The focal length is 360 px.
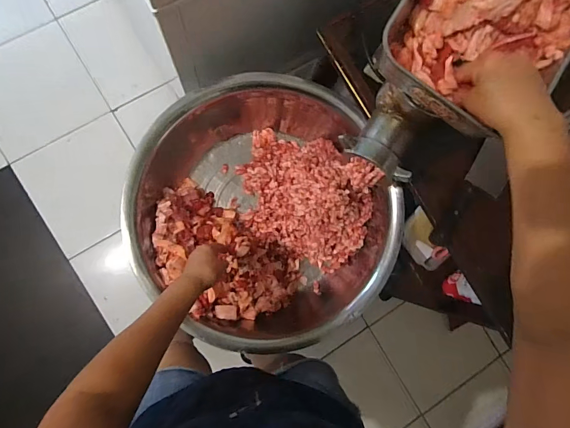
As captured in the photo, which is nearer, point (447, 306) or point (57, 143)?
point (447, 306)

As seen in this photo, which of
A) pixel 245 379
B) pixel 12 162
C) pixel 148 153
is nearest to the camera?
pixel 245 379

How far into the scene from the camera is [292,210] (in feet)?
2.858

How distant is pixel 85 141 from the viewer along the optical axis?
131.3cm

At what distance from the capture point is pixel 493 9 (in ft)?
1.366

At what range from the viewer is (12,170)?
124.8 centimetres

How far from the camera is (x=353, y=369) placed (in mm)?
1416

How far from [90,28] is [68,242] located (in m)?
0.760

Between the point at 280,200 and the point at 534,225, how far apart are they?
587mm

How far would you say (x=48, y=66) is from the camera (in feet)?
4.240

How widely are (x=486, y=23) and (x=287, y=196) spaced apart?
0.526m

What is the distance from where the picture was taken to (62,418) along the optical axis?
0.348 m

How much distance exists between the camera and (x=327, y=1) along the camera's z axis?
0.839m

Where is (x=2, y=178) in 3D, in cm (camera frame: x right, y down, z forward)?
(-97.0, -12.3, 124.9)

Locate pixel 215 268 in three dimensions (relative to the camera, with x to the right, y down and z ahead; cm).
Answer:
(-11.7, 9.1, 61.1)

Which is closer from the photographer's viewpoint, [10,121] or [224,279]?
[224,279]

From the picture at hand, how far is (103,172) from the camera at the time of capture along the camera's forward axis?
133.7 centimetres

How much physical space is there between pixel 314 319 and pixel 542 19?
0.749 m

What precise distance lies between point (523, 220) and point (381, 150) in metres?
0.224

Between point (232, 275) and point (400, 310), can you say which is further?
point (400, 310)

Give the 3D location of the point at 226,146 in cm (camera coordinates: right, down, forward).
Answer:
(-15.2, -17.4, 94.0)

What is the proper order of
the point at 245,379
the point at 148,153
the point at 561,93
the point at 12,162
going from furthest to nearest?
the point at 12,162, the point at 561,93, the point at 148,153, the point at 245,379

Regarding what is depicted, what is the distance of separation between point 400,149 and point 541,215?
23.6cm
